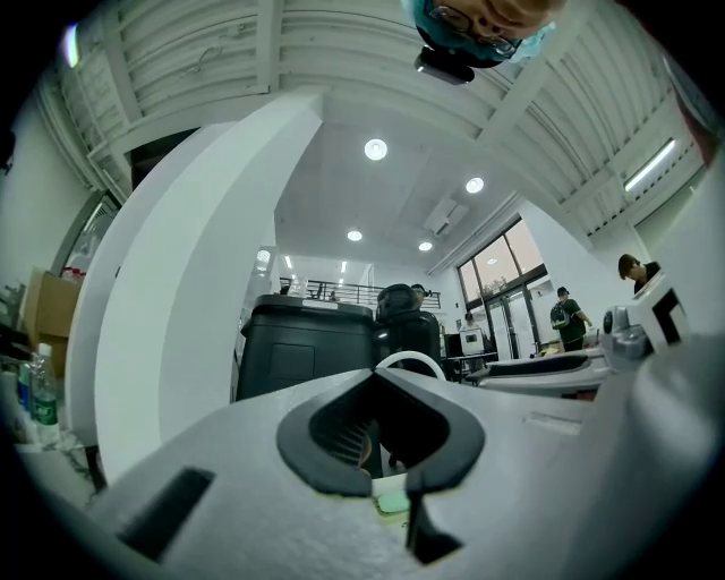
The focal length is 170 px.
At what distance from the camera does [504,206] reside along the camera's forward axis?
173.37 inches

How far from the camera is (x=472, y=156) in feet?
11.922

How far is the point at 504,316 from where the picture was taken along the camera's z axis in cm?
483.3

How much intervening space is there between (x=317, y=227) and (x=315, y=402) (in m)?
6.505

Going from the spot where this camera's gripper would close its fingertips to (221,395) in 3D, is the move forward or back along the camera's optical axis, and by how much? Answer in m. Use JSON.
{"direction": "forward", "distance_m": 0.171}

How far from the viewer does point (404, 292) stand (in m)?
0.889

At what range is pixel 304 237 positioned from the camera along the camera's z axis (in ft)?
20.722

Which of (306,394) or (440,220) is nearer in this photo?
(306,394)

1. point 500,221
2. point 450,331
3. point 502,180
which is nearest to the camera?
point 502,180

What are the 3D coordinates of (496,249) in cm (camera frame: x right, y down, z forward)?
(465.3, -134.5, 522.3)

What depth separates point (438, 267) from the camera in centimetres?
707.4

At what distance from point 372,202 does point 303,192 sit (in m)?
2.213

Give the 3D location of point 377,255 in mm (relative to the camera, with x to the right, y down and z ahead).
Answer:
(460, -1348, 7155)

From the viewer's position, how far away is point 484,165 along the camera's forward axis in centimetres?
377.7

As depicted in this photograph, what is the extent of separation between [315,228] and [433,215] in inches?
164.38

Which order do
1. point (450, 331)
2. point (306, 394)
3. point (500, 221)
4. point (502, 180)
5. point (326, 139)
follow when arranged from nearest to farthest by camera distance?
point (306, 394) < point (326, 139) < point (502, 180) < point (500, 221) < point (450, 331)

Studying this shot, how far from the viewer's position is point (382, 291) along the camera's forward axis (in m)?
0.993

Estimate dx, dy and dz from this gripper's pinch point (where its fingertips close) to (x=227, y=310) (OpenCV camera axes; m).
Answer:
(-0.336, 0.003, 0.226)

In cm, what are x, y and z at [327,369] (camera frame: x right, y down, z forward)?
(-14.2, 30.2, 58.1)

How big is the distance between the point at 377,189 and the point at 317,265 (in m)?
3.690

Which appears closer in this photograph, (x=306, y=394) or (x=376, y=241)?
(x=306, y=394)

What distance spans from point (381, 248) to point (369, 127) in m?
4.292

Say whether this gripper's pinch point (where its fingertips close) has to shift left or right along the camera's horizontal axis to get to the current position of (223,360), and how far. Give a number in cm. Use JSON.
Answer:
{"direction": "left", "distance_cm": 34.1}

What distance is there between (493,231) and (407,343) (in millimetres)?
6315

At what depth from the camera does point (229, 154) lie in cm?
31.6

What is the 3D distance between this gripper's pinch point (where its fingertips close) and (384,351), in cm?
79.7
